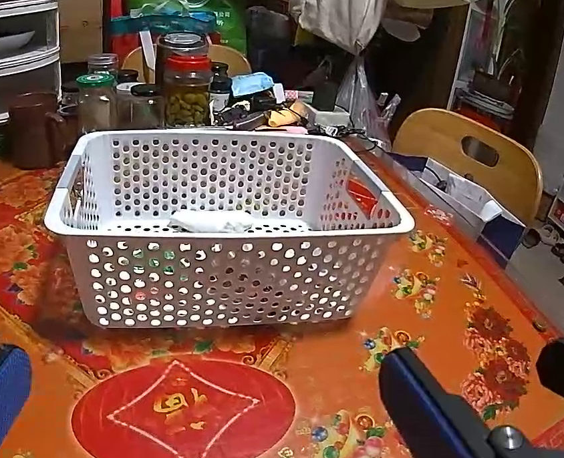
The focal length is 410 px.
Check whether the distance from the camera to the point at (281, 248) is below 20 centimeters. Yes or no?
No.
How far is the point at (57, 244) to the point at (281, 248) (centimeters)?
About 29.0 centimeters.
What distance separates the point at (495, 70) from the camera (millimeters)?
About 2053 millimeters.
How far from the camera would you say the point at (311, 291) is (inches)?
About 13.9 inches.
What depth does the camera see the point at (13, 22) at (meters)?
About 0.533 meters.
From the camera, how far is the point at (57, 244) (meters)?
About 0.434 meters.
